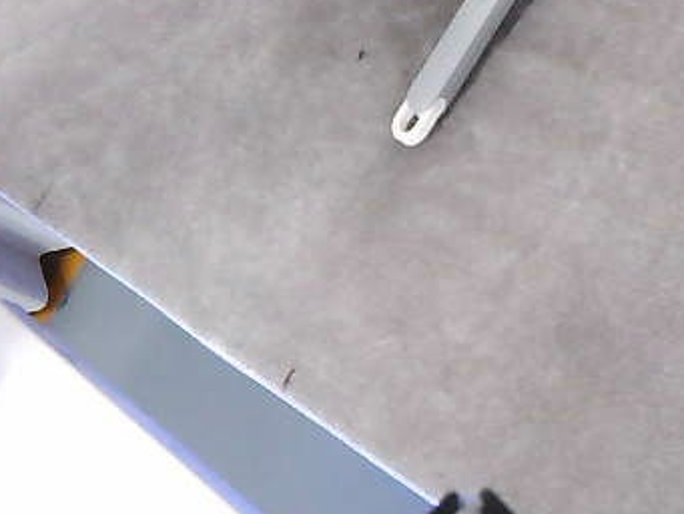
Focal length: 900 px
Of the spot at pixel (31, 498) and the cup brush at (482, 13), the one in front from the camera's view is the cup brush at (482, 13).
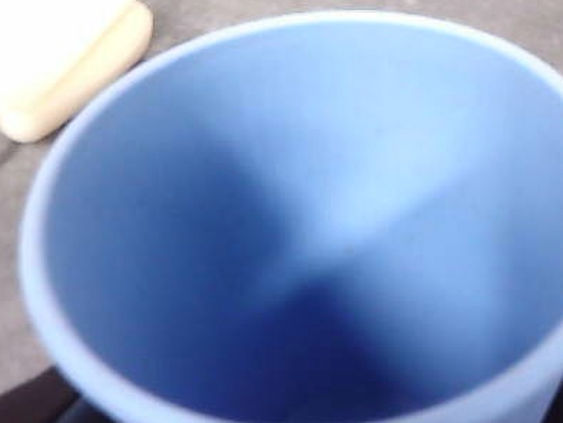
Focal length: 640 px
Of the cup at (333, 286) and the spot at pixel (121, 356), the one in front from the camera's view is the spot at pixel (121, 356).
